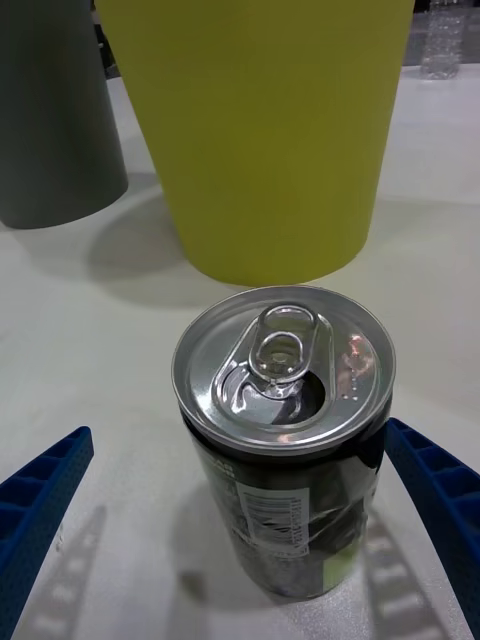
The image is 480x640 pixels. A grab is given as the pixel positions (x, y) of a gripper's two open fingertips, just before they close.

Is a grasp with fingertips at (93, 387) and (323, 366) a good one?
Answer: No

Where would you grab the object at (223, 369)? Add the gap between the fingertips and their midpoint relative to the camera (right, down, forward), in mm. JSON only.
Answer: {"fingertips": [[155, 431], [424, 415]], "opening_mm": 75, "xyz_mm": [14, 28, 110]}

